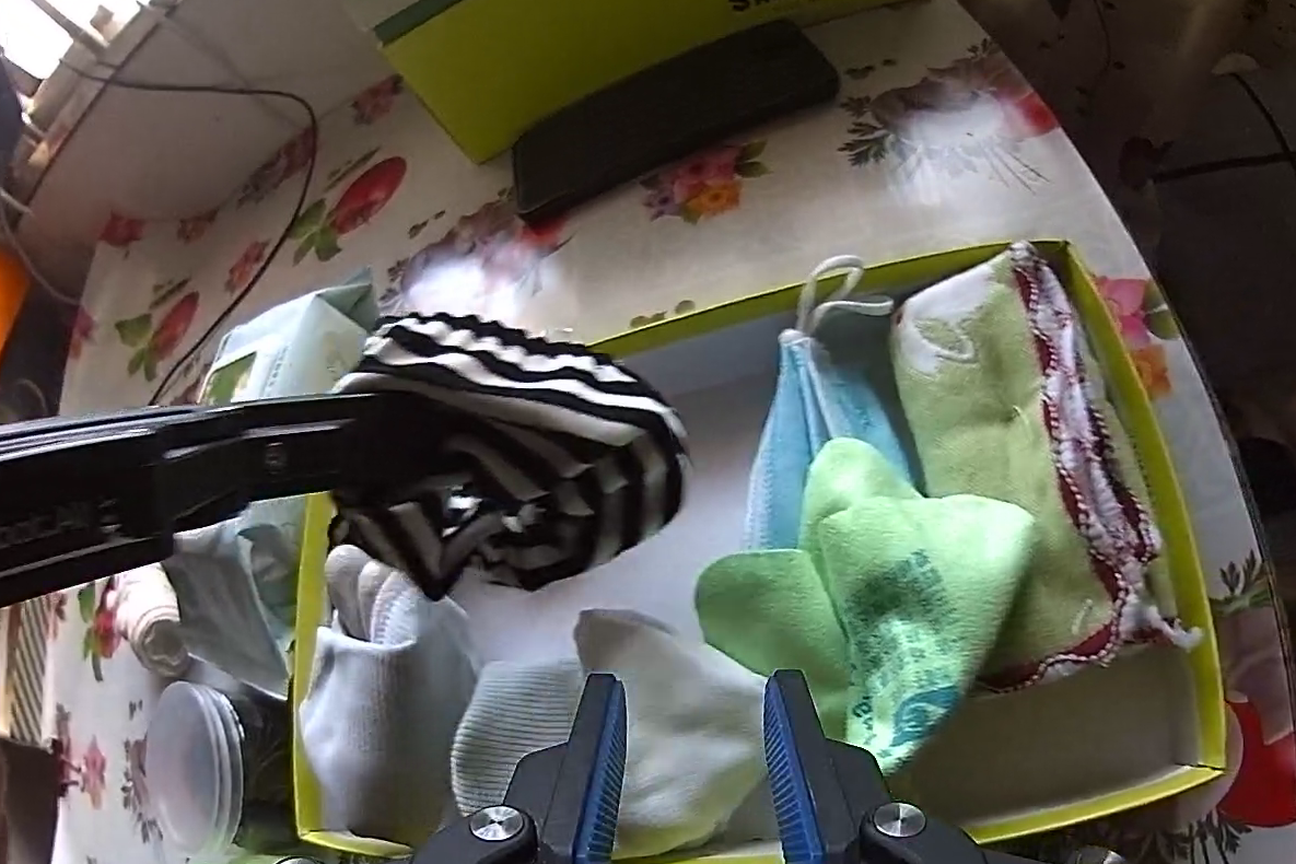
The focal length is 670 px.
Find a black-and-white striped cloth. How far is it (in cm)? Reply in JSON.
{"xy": [540, 459], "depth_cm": 14.3}
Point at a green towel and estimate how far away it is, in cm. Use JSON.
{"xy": [1008, 410], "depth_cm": 15.9}
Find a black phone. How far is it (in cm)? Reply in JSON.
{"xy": [663, 114], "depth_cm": 27.8}
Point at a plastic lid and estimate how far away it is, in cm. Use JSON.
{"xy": [188, 760], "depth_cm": 19.4}
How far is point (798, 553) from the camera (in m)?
0.163
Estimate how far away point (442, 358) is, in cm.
13.4
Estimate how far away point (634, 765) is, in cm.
15.6
